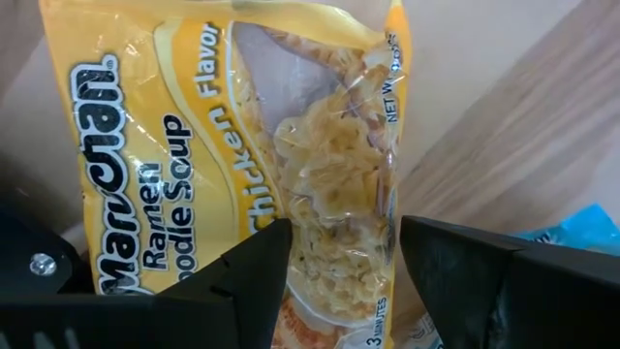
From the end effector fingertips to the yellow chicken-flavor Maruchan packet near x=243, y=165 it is 0.041 m.
